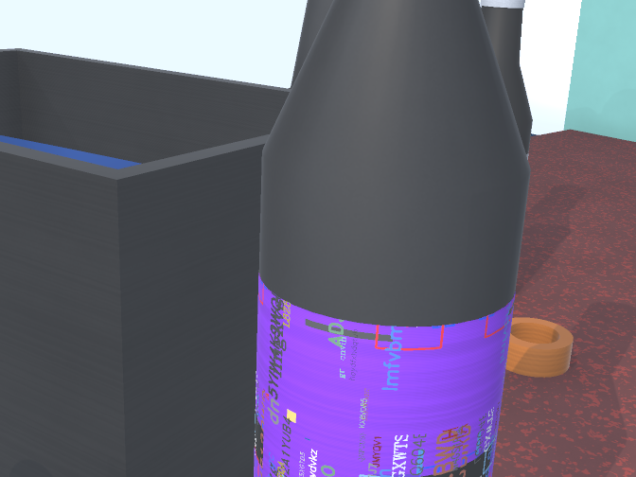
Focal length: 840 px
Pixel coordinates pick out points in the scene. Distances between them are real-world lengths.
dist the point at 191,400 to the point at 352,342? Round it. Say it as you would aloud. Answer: Twelve centimetres.
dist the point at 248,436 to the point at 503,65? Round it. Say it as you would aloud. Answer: Thirty-three centimetres.
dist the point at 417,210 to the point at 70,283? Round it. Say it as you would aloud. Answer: Fourteen centimetres.
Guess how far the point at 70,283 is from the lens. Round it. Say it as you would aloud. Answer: Twenty-nine centimetres.
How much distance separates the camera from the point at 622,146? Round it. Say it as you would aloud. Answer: One hundred twenty-three centimetres.
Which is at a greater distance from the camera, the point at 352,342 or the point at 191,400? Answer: The point at 191,400.
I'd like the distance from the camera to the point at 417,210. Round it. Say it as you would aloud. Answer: Twenty-one centimetres.
